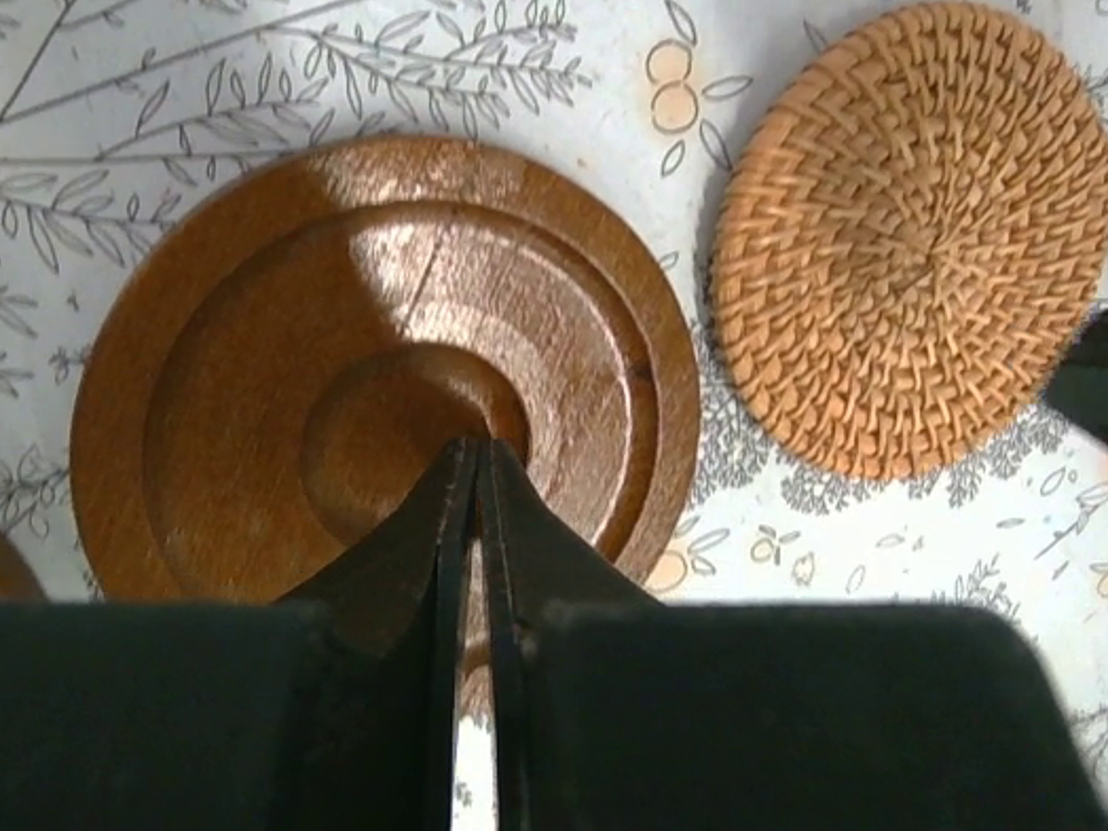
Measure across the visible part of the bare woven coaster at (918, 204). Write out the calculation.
True size ≈ 9.6 cm
Edges: (789, 446), (1032, 30)
Size in pixels = √((1032 - 789)² + (446 - 30)²) = 482 px
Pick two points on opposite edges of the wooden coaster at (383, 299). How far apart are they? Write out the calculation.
True size ≈ 10.1 cm
Edges: (83, 385), (691, 347)
Size in pixels = √((691 - 83)² + (385 - 347)²) = 609 px
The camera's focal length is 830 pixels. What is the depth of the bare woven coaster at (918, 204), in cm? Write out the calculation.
Distance from the camera = focal length × true size / size in pixels = 830 × 9.6 / 482 = 16.5 cm
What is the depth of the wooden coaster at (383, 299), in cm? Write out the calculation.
Distance from the camera = focal length × true size / size in pixels = 830 × 10.1 / 609 = 13.8 cm
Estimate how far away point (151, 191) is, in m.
0.13
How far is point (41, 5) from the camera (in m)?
0.12
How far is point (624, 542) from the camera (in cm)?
15.8
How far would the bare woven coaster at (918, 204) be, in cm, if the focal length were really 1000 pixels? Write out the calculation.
Distance from the camera = focal length × true size / size in pixels = 1000 × 9.6 / 482 = 19.9 cm
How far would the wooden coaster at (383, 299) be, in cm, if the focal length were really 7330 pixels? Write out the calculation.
Distance from the camera = focal length × true size / size in pixels = 7330 × 10.1 / 609 = 121.6 cm
